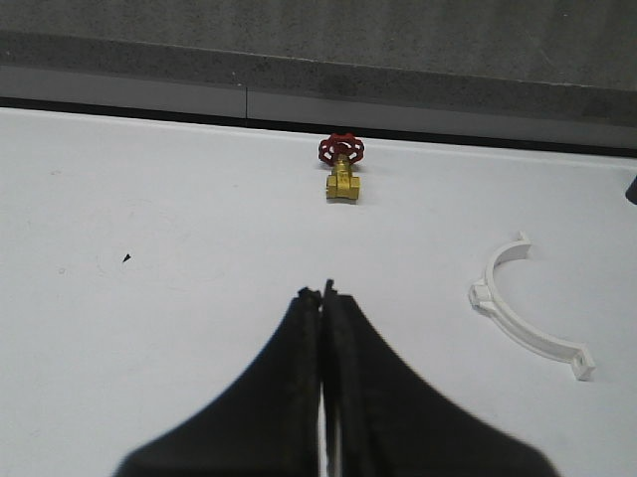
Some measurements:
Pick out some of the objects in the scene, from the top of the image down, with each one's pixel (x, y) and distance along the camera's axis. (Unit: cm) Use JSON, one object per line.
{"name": "brass valve with red handle", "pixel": [339, 151], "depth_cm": 54.7}
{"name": "white curved plastic part", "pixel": [484, 295], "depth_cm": 42.9}
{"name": "black plastic object", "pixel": [383, 419], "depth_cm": 6.8}
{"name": "black plastic object", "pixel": [264, 423], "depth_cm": 6.7}

